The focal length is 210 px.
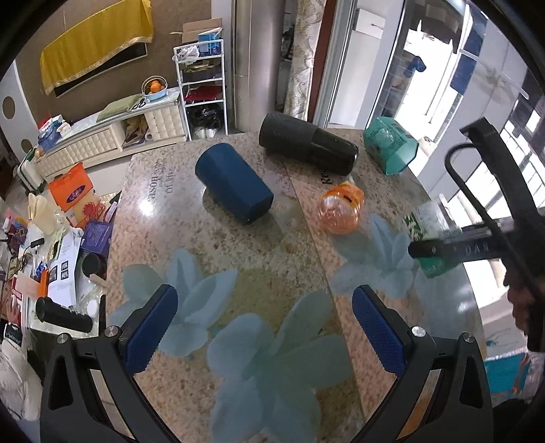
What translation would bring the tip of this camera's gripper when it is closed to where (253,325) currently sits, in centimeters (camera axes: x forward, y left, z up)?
(10.3, 1.8, -8.5)

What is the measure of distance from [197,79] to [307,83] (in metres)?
0.757

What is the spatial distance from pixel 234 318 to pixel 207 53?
147.2cm

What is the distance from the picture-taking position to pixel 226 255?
11.03 inches

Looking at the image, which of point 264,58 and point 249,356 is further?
point 264,58

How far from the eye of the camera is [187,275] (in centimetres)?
26.0

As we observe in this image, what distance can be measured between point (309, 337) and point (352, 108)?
5.910 feet

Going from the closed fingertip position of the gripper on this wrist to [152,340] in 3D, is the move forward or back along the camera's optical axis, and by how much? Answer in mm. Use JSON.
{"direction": "back", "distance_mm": 55}

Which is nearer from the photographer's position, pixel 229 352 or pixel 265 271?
pixel 229 352

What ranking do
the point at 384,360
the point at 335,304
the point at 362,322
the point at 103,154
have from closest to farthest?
the point at 384,360, the point at 362,322, the point at 335,304, the point at 103,154

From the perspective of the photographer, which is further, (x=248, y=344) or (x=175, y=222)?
(x=175, y=222)

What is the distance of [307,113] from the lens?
4.751 ft

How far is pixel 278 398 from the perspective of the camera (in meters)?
0.185

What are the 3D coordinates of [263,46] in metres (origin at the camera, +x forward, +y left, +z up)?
(0.992, 0.029, 1.178)

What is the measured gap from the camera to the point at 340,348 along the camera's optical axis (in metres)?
0.220

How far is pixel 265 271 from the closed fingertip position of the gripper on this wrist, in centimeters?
14.3

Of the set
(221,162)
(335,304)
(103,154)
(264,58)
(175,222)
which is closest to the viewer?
(335,304)

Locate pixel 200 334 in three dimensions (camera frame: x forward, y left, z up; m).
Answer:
(0.222, 0.082, -0.132)

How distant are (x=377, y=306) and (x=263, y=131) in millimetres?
334

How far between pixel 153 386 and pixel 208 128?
1.691 meters

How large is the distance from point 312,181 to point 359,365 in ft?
0.998

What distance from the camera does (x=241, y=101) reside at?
137.1 centimetres

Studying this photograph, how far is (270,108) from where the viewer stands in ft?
4.741

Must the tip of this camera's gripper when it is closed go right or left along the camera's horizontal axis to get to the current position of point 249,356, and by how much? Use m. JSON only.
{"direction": "left", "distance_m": 0.022}

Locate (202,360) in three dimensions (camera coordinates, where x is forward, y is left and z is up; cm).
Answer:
(20.5, 7.9, -16.1)

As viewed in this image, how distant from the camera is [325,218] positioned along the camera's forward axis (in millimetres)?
291

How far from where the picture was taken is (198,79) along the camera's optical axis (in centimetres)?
109.5
